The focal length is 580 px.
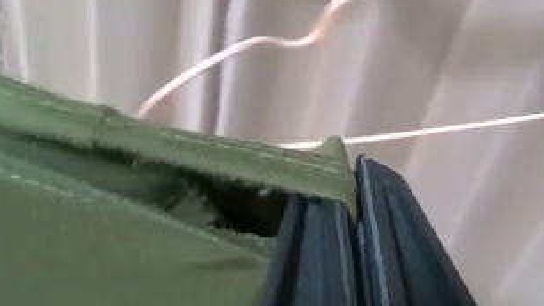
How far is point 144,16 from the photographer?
756 mm

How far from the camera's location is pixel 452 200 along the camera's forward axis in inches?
28.15

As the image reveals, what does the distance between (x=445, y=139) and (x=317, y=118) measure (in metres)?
0.16

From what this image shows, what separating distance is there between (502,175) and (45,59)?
64.7 centimetres

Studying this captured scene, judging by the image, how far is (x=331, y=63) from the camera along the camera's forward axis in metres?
0.68

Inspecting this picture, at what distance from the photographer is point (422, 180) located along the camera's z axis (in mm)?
720

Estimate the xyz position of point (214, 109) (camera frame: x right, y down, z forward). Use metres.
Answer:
(-0.075, -0.057, 0.798)

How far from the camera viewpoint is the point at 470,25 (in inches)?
23.11

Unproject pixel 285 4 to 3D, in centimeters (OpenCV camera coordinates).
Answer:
(1.7, -16.2, 66.0)

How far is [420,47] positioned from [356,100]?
0.344ft

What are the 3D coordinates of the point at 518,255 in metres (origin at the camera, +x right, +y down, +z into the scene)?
(0.316, 0.131, 0.717)

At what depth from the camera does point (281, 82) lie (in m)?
0.73

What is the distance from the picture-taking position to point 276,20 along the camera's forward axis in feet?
2.23

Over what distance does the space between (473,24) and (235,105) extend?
32.4 cm

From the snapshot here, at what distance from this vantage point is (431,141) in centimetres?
68.2

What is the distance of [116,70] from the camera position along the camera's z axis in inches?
32.79
